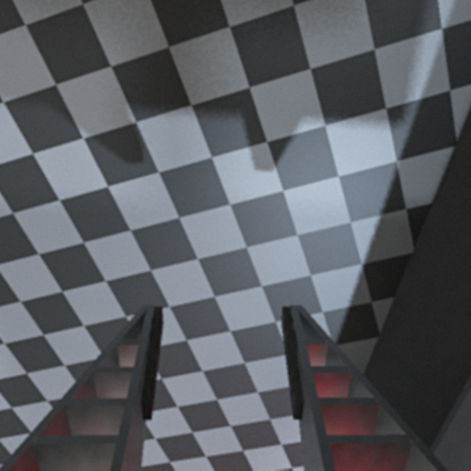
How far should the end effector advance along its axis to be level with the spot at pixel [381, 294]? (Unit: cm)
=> 3.2 centimetres.
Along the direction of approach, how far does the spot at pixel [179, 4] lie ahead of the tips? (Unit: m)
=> 0.034 metres.
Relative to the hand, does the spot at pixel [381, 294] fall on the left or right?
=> Right.
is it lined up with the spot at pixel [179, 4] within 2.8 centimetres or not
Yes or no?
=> No.
